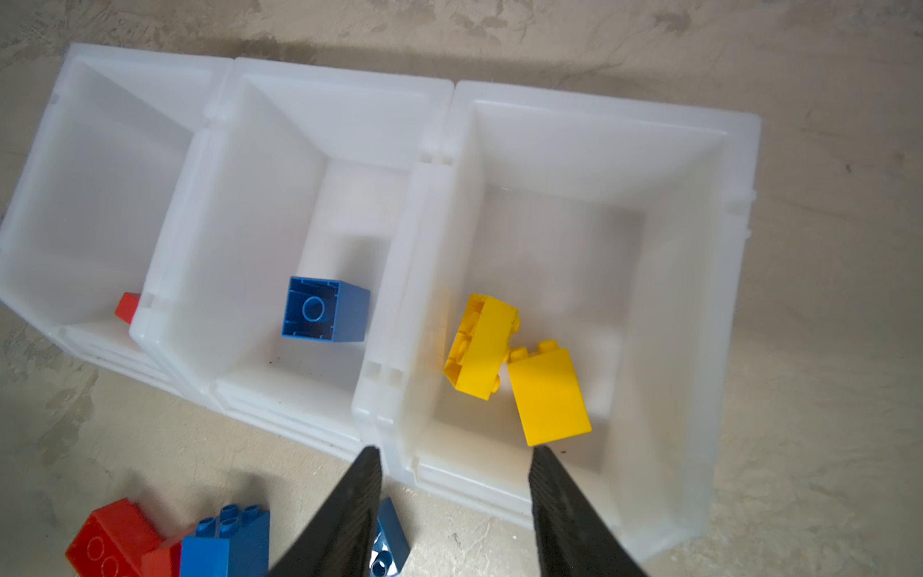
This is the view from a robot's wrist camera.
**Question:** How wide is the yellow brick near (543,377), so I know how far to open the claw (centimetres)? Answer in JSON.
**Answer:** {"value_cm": 3.2}

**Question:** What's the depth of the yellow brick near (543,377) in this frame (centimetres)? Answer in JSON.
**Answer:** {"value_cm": 16.5}

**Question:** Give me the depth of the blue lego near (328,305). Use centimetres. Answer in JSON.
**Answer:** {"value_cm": 18.6}

